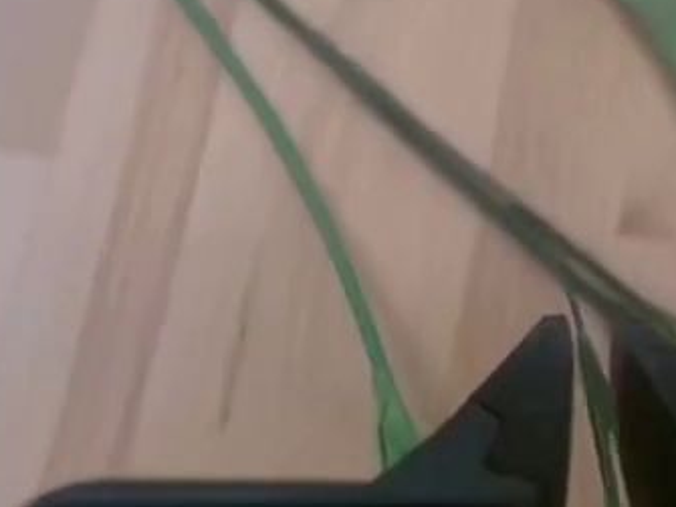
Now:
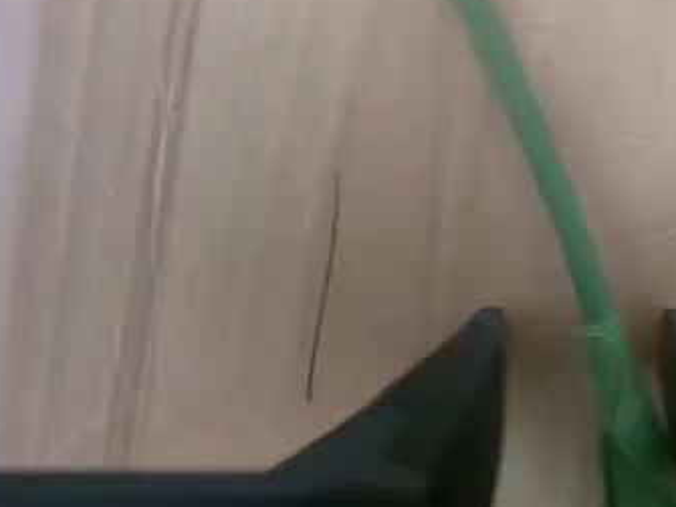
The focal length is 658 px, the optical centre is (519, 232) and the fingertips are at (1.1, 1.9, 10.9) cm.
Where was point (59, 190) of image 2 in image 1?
[112, 309]
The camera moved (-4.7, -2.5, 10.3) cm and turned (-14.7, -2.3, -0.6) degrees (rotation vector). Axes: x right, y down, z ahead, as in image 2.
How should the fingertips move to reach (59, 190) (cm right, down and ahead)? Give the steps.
In image 1: (112, 309)
Lens distortion: too large to triangulate
Depth by eye ≈ 9.8 cm
Right of the camera = (x - centre x) × depth / focal length = (59 - 519) × 9.8 / 658 = -6.9 cm
Down from the camera = (y - centre y) × depth / focal length = (190 - 232) × 9.8 / 658 = -0.6 cm
From the fingertips = (right, down, depth) - fingertips = (-6.9, -0.6, 9.8) - (1.1, 1.9, 10.9) = (-8.0, -2.5, -1.1) cm
Between the fingers? no
